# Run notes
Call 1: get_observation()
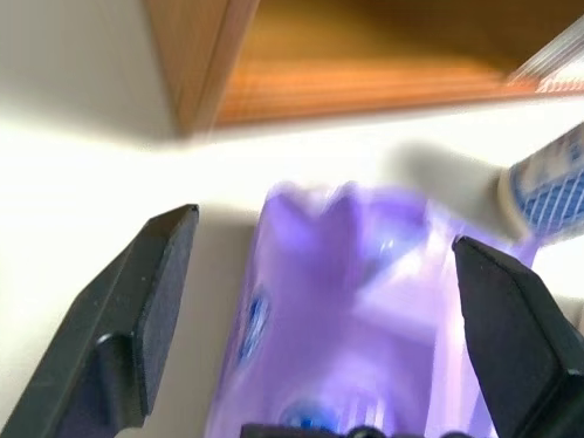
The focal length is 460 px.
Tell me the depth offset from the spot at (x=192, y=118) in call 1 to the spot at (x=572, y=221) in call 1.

Close to 3.7cm.

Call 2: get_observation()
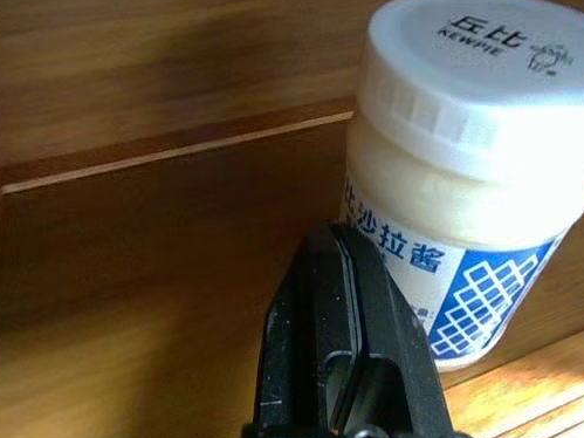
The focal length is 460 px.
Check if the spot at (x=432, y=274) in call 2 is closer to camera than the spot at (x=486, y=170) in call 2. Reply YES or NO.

NO

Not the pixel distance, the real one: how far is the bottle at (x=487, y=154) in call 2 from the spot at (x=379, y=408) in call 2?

Best guess: 4.5cm.

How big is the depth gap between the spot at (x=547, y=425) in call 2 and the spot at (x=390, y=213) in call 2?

Roughly 3.1cm farther from the camera.

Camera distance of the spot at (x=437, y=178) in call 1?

The depth is 24.5cm.

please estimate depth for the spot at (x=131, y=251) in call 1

It's about 8.5cm away.

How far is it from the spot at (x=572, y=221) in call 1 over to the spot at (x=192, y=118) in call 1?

approx 19.0cm

